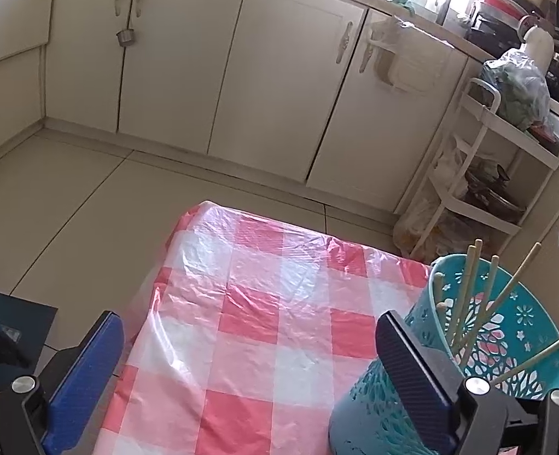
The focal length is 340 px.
distance camera the teal perforated utensil holder near (379, 425)
A: 27.5cm
B: 17.6cm
C: 11.2cm
D: 43.1cm
B
distance camera the pink checked tablecloth near (239, 359)
A: 14.5cm
B: 26.9cm
B
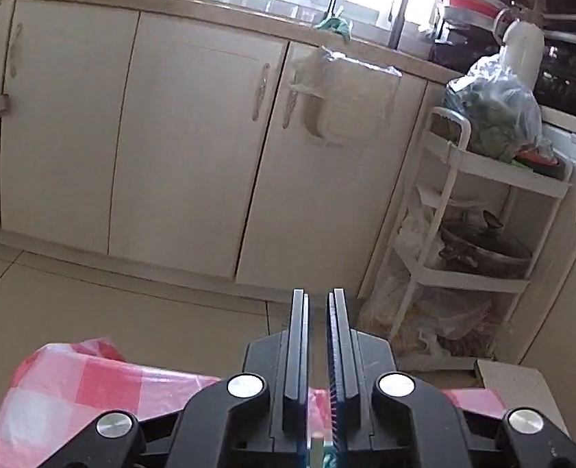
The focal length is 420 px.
distance camera the white trolley near (472, 230)
A: 100.4cm
B: 171.7cm
A
distance camera the surface at (470, 81)
A: 183.2cm
B: 56.1cm
C: 123.5cm
D: 83.2cm
D
